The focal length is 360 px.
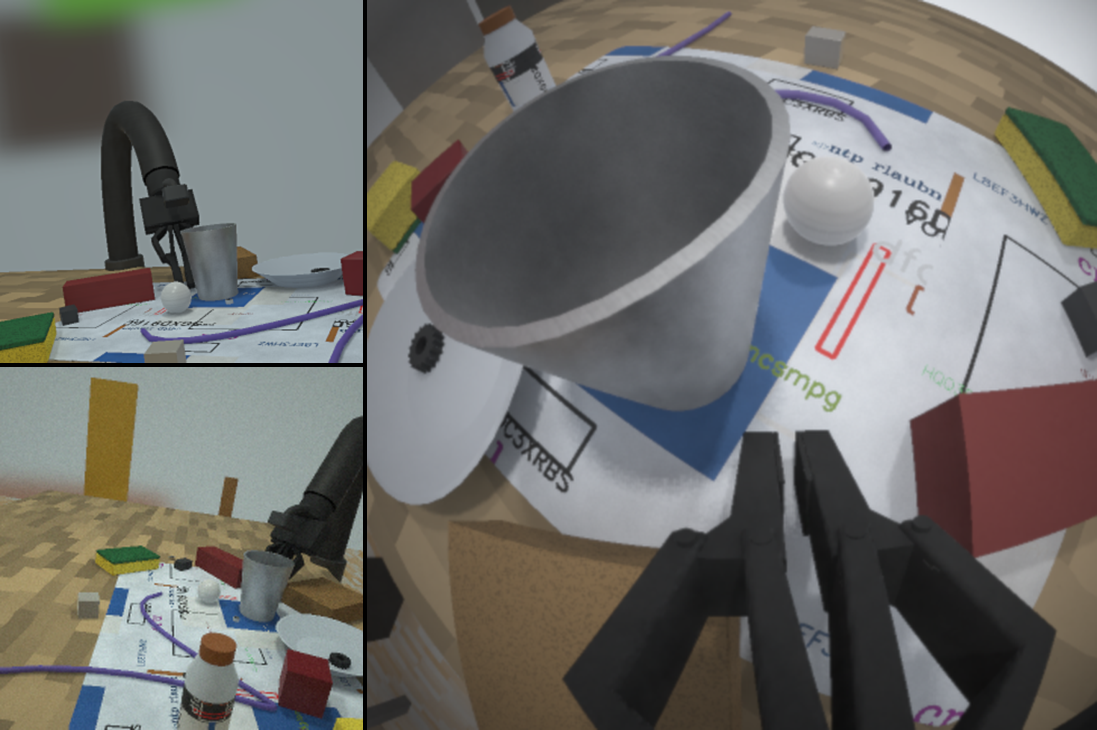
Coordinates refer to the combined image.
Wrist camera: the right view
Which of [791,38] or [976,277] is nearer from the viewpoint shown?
[976,277]

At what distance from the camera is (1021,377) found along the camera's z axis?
0.13 m

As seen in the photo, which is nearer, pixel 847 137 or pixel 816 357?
pixel 816 357

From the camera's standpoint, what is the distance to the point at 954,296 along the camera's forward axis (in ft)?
0.47

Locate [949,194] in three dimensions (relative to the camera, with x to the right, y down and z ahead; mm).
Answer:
(122, -97, 163)

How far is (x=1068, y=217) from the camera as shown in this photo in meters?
0.13

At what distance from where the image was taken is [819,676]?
0.327ft

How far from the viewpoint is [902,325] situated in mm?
141

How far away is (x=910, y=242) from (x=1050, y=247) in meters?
0.10

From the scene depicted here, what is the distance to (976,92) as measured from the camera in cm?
20.4

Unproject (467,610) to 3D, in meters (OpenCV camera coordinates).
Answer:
(-0.099, 0.089, 0.087)

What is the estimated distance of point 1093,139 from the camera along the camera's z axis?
184mm

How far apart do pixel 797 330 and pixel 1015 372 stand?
0.339 feet

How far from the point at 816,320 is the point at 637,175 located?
9.0 cm

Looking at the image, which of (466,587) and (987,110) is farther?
(987,110)

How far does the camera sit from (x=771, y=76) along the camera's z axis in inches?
8.50

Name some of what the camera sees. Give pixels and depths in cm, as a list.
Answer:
- plate [427, 407]: 15.0 cm
- block [1041, 457]: 7.9 cm
- cup [610, 220]: 11.3 cm
- box [548, 625]: 8.5 cm
- ball [829, 200]: 12.5 cm
- gear [432, 349]: 15.2 cm
